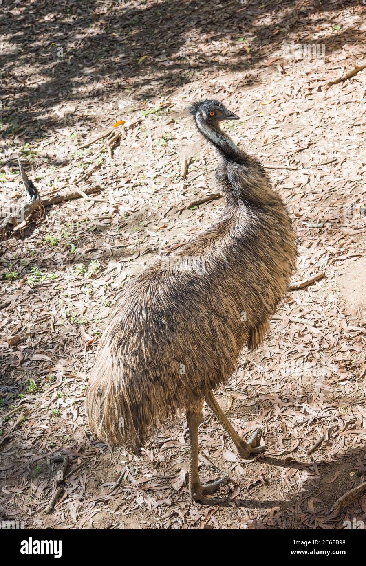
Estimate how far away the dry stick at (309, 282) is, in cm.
552.7
